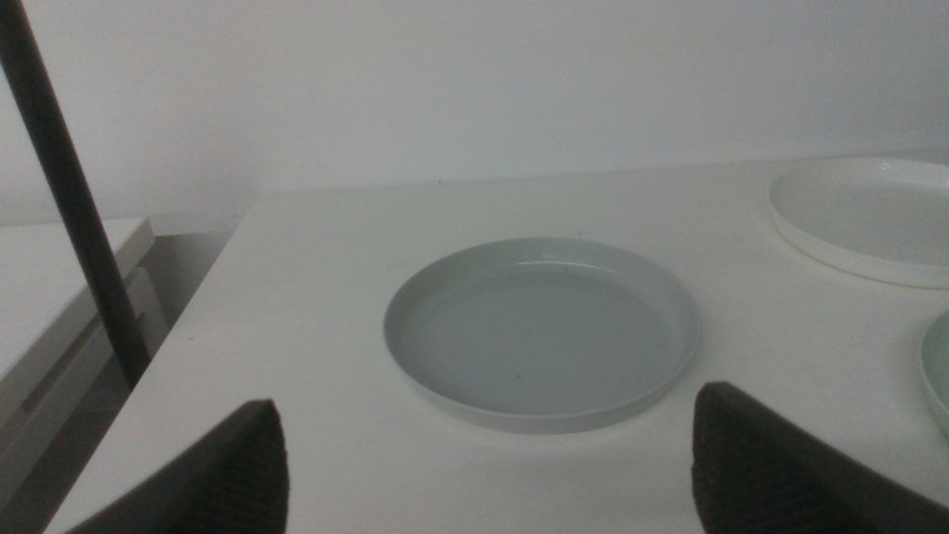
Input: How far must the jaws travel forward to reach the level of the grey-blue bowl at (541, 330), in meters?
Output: 0.268
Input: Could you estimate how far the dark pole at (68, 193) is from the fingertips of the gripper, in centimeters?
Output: 38.0
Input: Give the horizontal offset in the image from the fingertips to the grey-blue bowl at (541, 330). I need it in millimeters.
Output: right: 37
